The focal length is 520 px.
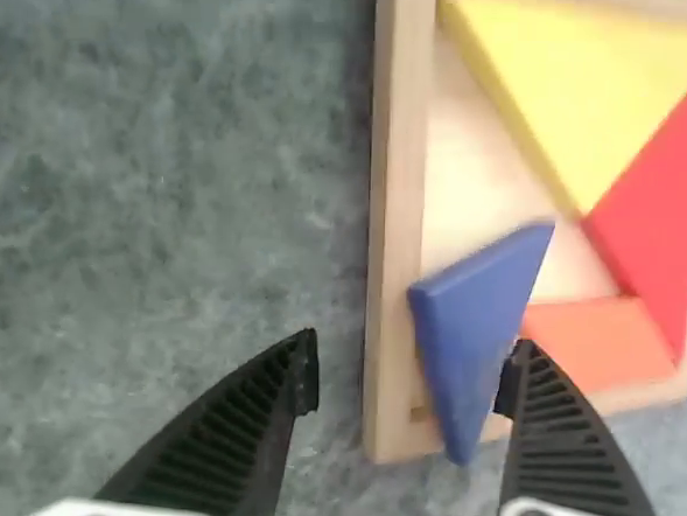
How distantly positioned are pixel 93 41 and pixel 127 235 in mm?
37

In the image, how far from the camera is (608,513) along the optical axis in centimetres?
7.4

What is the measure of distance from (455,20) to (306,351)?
8.1cm

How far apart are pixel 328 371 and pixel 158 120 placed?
0.070 meters

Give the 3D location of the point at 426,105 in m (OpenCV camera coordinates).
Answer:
(0.019, -0.034, 0.119)

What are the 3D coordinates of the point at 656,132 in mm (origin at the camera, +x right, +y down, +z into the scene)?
(87, -35, 145)

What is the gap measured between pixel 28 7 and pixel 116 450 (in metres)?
0.089

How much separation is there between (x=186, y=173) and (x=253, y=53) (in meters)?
0.029

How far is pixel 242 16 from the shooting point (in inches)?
4.33

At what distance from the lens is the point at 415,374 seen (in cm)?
13.3

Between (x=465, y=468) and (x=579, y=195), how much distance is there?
0.278 ft

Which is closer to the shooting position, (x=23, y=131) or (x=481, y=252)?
(x=23, y=131)

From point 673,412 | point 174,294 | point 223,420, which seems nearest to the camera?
point 223,420

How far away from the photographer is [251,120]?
114 millimetres

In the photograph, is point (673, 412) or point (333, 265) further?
point (673, 412)

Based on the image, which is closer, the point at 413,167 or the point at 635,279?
the point at 413,167

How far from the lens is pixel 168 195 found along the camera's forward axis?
111mm

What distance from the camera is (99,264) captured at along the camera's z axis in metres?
0.108

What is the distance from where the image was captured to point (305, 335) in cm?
12.1

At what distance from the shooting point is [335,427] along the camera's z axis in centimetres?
13.6

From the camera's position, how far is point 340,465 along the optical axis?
0.138 m

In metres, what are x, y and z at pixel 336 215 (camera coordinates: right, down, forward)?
(-0.002, -0.010, 0.125)

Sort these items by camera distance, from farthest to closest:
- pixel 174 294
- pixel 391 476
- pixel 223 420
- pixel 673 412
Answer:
pixel 673 412, pixel 391 476, pixel 174 294, pixel 223 420
